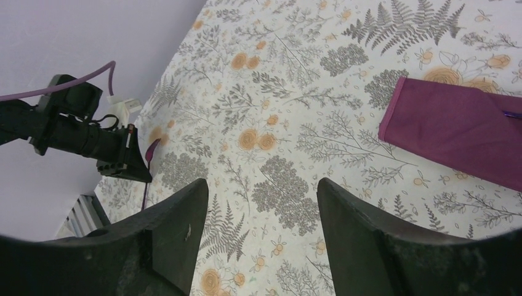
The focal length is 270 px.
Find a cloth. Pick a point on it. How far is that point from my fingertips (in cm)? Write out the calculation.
Where the fingertips would meet: pixel (262, 183), depth ≈ 14.9 cm
Cloth: pixel (446, 123), depth ≈ 29.0 cm
Forward = object depth - fingertip depth = 29.0 - 14.9 = 14.1 cm
Right of the fingertips ≈ 20.2 cm
Down from the fingertips ≈ -4.9 cm
Total distance = sqrt(forward^2 + right^2 + down^2) = sqrt(14.1^2 + 20.2^2 + (-4.9)^2) = 25.1 cm
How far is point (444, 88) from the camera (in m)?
0.30
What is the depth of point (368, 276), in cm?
7.7
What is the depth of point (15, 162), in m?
0.61
